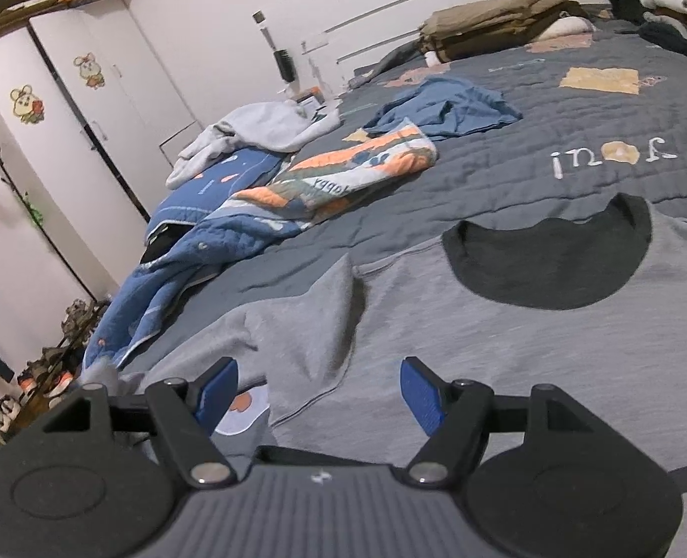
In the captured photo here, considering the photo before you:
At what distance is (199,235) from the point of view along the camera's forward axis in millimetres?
569

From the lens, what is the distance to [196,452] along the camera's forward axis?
0.062 m

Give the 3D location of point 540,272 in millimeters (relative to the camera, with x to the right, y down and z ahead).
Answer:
(173, -5, 294)

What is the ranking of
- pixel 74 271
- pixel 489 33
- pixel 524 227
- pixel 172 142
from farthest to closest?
pixel 172 142 → pixel 74 271 → pixel 489 33 → pixel 524 227

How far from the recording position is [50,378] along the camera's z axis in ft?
4.770

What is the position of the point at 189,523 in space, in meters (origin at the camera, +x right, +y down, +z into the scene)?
(-0.022, 0.036, 0.042)

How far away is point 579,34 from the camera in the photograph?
926 mm

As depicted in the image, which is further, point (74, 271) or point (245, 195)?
point (74, 271)

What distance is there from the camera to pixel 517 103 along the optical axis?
0.645 m

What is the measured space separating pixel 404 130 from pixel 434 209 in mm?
322

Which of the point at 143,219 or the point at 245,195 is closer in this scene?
the point at 245,195

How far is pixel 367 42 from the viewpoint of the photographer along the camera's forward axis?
1.536 m

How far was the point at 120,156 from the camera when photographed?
1722 mm

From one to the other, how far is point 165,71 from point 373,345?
8.283 feet

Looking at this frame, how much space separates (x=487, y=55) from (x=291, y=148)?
784 millimetres

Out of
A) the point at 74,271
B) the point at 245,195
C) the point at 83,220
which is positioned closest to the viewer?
the point at 245,195

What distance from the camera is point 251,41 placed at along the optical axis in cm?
176.3

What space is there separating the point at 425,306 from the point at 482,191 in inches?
8.38

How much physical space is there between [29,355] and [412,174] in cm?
218.0

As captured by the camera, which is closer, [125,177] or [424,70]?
[424,70]

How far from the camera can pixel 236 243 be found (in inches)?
22.76

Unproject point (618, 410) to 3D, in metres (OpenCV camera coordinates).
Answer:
(0.177, 0.083, 0.178)

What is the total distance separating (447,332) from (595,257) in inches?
6.08
